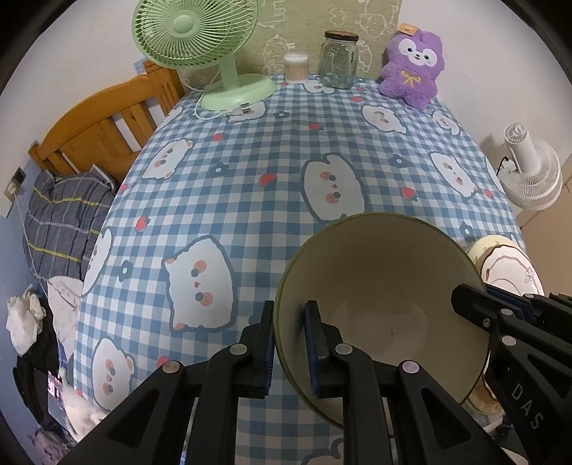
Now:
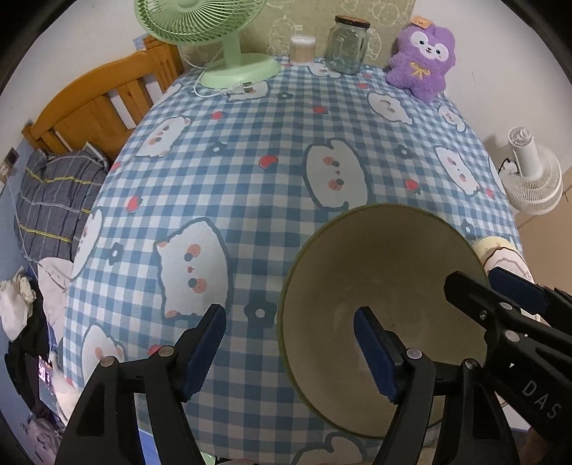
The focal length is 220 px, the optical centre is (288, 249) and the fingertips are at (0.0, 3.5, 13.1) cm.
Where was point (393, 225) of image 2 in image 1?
[382, 231]
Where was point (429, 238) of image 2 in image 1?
[421, 244]
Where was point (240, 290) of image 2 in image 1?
[244, 302]
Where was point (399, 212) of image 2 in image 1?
[388, 220]
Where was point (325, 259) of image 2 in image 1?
[317, 266]
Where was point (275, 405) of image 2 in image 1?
[281, 412]
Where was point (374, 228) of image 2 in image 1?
[364, 235]
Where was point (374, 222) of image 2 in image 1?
[364, 230]
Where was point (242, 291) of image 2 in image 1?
[246, 303]
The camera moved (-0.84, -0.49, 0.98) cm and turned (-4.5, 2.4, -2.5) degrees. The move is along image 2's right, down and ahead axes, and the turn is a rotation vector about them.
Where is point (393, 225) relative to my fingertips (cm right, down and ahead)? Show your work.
In image 1: (382, 231)
Lens distortion: too large to triangulate
Depth ~ 12.1 cm
Right of the camera ~ 6.3 cm
Down from the camera ~ -1.5 cm
From the fingertips = (right, down, depth) - fingertips = (6.3, -1.5, 12.1) - (0.0, 3.5, 13.1) = (6.3, -5.0, -1.0) cm
Between the fingers? no
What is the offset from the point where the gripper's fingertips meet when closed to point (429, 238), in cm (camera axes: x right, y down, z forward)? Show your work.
In image 1: (421, 244)
Lens distortion: too large to triangulate
Depth ~ 11.7 cm
Right of the camera ~ 8.8 cm
Down from the camera ~ -0.7 cm
From the fingertips = (right, down, depth) - fingertips = (8.8, -0.7, 11.7) - (0.0, 3.5, 13.1) = (8.8, -4.2, -1.4) cm
Between the fingers? no
